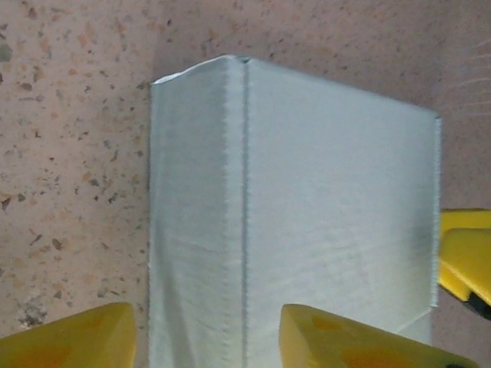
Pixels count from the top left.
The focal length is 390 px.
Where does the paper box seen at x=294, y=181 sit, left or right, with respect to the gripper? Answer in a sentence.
To grasp the paper box, the jaws have to slide right.
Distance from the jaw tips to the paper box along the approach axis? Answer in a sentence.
The approach-axis offset between the TCP and the paper box is 3.9cm.
